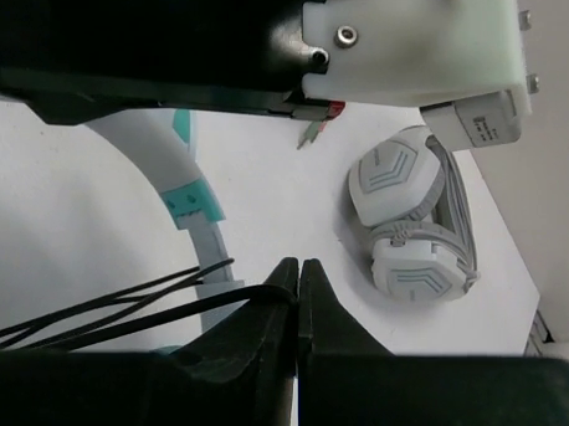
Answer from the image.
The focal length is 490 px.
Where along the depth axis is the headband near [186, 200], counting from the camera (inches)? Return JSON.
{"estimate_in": 9.0}

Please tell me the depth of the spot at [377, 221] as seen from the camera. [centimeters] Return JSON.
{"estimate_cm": 44.5}

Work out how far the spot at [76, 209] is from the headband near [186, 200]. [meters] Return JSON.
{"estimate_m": 0.130}

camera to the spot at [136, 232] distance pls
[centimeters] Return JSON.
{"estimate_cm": 34.6}

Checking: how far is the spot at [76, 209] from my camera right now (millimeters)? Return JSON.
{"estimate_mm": 323}

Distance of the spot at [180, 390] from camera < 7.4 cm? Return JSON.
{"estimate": true}

